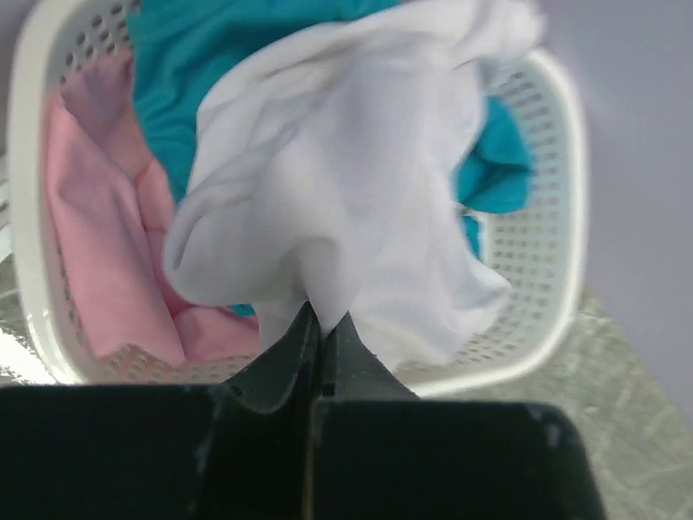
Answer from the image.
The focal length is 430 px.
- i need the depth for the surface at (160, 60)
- 232 millimetres.
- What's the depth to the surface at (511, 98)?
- 316 millimetres.
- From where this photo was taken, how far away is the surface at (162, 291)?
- 259 millimetres.
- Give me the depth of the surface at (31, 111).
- 190 millimetres.
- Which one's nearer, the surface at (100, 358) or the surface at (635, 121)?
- The surface at (100, 358).
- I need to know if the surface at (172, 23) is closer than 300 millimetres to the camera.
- Yep.
